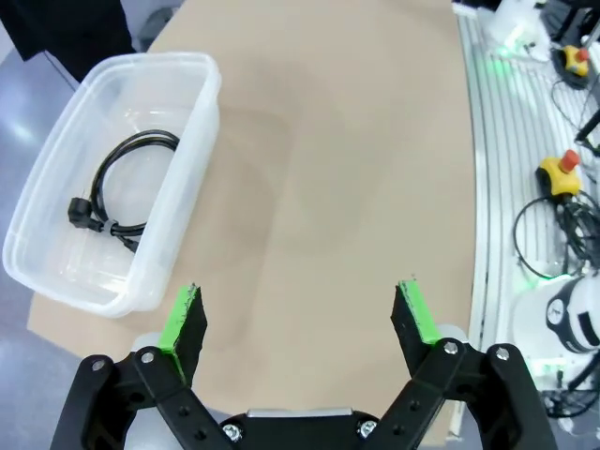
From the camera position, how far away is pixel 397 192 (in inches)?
17.21

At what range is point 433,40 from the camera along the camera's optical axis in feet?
1.80

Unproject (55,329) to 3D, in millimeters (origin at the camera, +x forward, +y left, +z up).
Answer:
(377, 342, -139)

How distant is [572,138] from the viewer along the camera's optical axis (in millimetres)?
653

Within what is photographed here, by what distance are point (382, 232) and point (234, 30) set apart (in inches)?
18.43

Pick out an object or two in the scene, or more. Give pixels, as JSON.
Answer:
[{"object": "clear plastic bin", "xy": [202, 131]}]

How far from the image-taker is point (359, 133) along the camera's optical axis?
1.543 ft

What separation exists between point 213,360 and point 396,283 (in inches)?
9.27

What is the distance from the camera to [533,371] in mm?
454

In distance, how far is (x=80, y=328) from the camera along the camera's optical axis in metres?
0.38

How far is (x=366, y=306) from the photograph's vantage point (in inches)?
15.24

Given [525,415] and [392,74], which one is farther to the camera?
[392,74]

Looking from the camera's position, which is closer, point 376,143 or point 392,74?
point 376,143

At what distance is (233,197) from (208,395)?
25.1cm

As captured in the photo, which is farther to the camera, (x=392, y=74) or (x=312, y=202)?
(x=392, y=74)

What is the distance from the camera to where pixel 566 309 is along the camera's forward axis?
0.37 meters

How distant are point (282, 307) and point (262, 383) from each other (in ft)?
0.30

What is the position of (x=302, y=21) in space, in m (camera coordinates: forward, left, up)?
(0.566, -0.006, 0.402)
